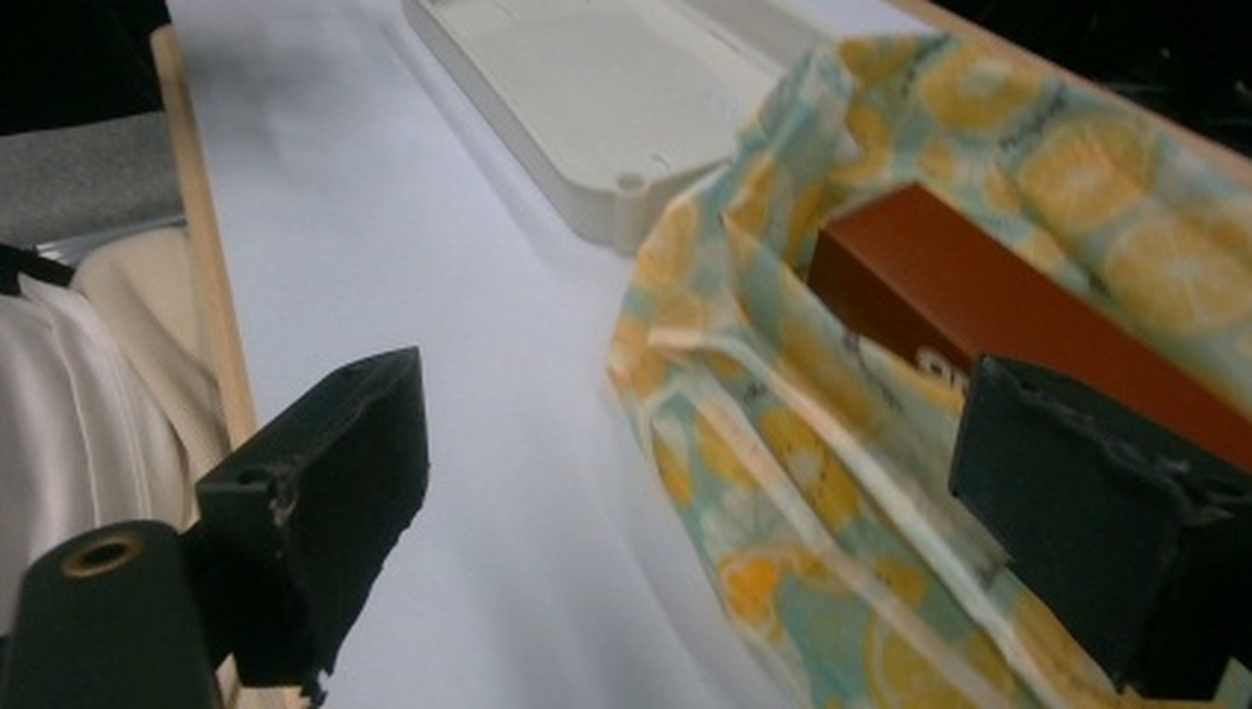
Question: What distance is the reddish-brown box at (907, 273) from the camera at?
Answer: About 9 inches.

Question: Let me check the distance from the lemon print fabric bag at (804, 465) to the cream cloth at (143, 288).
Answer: About 13 inches.

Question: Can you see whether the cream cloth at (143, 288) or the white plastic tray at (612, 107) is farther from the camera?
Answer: The white plastic tray.

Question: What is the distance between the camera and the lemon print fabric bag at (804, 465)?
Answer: About 8 inches.

